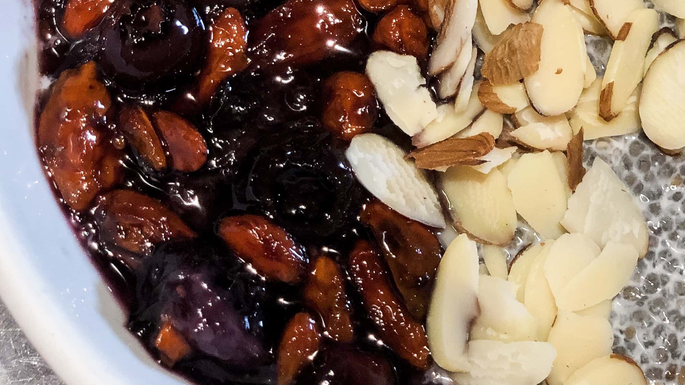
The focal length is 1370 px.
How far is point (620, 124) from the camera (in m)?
0.191
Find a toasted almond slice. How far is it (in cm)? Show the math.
Position in the image: (454, 304)
Edge pixels: (449, 371), (461, 233)
Size in the image = sqrt((461 - 449)^2 + (371 - 233)^2) = 139 px
Real size: about 1.8 cm
Depth = focal length * real size / size in the image = 1370 * 1.8 / 139 = 17.7 cm
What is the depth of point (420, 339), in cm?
18.2
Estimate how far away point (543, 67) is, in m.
0.186
